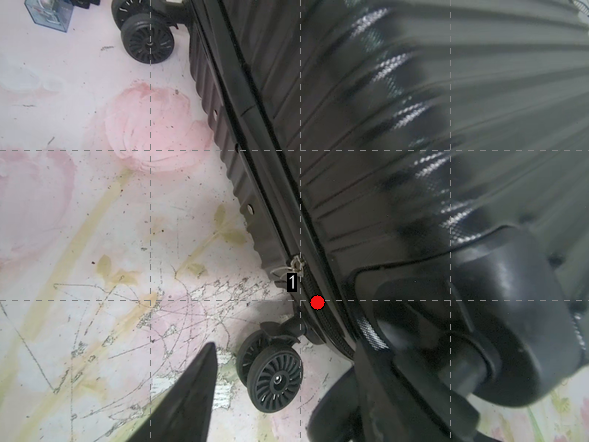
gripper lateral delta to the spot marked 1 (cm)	right 2.0
